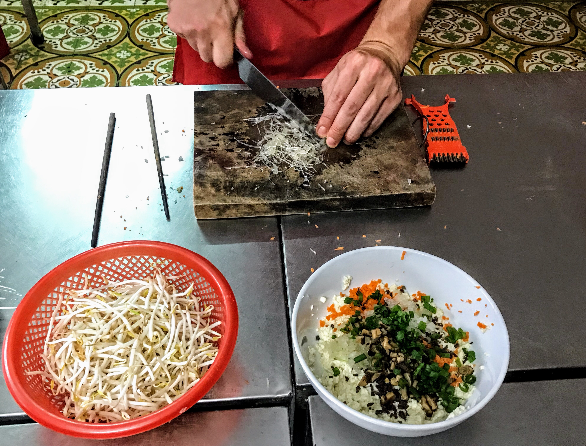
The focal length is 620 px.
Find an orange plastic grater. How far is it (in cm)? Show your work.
Pixel: (440, 132)
Edge pixels: (412, 94), (455, 162)
Size in pixels = √((455 − 412)² + (162 − 94)²) = 80 px
Real size ≈ 12.1 cm
Depth = focal length × real size ÷ size in pixels = 620 × 12.1 ÷ 80 = 93.8 cm
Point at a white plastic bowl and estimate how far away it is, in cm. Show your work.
Pixel: (414, 281)
Edge pixels: (303, 285), (507, 358)
Size in pixels = √((507 − 303)² + (358 − 285)²) = 217 px
Real size ≈ 25.0 cm
Depth = focal length × real size ÷ size in pixels = 620 × 25.0 ÷ 217 = 71.4 cm
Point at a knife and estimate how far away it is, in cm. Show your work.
Pixel: (272, 94)
Edge pixels: (234, 57), (320, 140)
Size in pixels = √((320 − 234)² + (140 − 57)²) = 120 px
Real size ≈ 18.0 cm
Depth = focal length × real size ÷ size in pixels = 620 × 18.0 ÷ 120 = 93.0 cm
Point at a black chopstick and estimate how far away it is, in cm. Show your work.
Pixel: (103, 180)
Edge pixels: (92, 246), (112, 113)
Size in pixels = √((112 − 92)² + (246 − 113)²) = 134 px
Real size ≈ 18.9 cm
Depth = focal length × real size ÷ size in pixels = 620 × 18.9 ÷ 134 = 87.4 cm
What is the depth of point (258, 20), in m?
1.035
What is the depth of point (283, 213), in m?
0.839
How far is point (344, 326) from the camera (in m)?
0.715
